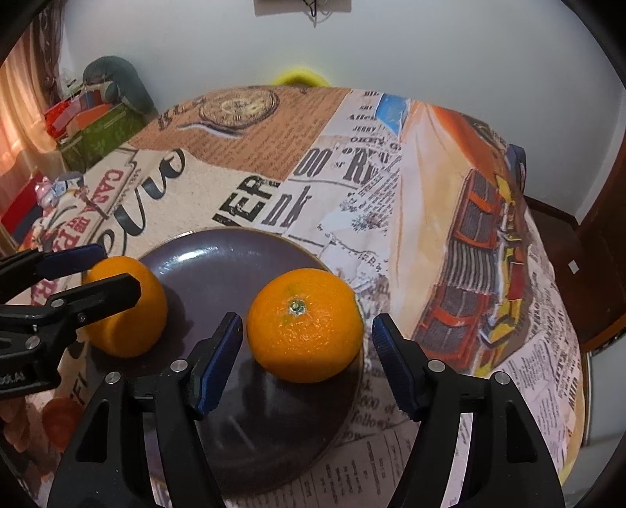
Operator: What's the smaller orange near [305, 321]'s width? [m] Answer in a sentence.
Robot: Side to side, the width of the smaller orange near [305, 321] is about 0.059 m.
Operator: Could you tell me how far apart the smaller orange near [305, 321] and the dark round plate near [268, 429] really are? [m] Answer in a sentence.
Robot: The segment joining the smaller orange near [305, 321] and the dark round plate near [268, 429] has a length of 0.070 m.
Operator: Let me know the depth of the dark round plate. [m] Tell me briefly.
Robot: The dark round plate sits 0.111 m from the camera.
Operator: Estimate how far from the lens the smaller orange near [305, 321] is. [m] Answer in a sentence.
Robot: The smaller orange near [305, 321] appears at a camera distance of 0.109 m.
